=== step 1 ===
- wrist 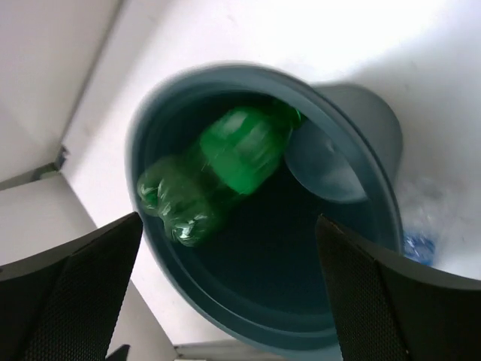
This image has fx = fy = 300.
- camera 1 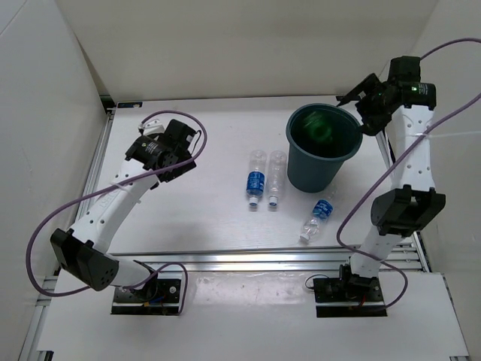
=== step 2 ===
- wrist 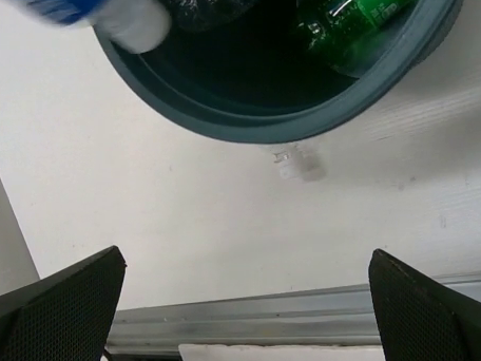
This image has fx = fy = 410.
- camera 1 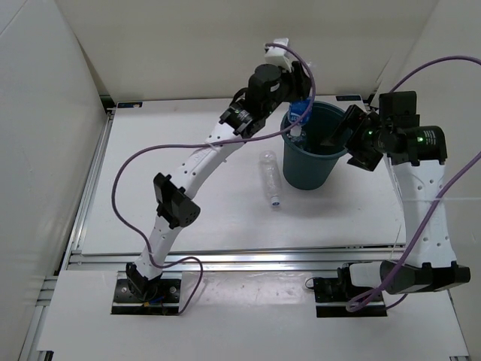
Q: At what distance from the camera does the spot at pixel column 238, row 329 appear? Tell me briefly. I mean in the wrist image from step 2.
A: About 59.4 cm.
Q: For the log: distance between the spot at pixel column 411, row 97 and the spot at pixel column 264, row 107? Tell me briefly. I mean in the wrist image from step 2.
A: Roughly 21.3 cm.
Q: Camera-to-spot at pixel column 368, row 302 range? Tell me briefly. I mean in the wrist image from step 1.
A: Maybe 8.8 cm.
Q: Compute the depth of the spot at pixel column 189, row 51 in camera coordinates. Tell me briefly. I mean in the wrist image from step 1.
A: 47.2 cm, roughly.
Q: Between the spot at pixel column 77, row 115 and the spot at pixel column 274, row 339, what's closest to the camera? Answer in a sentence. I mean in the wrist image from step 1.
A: Pretty sure it's the spot at pixel column 274, row 339.
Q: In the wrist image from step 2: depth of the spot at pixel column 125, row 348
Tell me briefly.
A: Approximately 76.2 cm.
